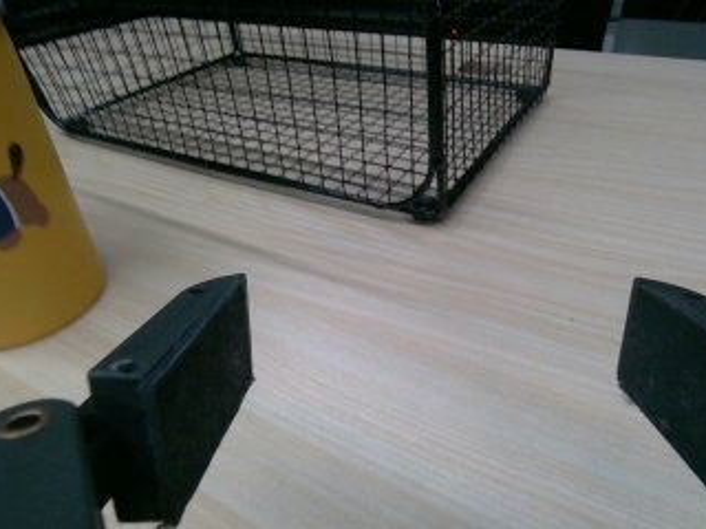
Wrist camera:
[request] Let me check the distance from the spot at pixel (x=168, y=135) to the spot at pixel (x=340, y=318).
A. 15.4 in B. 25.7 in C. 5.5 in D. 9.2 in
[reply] D.
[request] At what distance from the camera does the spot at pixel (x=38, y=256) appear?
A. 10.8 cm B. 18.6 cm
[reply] B.
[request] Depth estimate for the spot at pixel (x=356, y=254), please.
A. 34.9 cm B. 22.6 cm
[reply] B.
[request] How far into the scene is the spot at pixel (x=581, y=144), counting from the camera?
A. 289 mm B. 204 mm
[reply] A.
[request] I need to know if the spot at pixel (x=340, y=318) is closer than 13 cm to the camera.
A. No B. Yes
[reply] A.
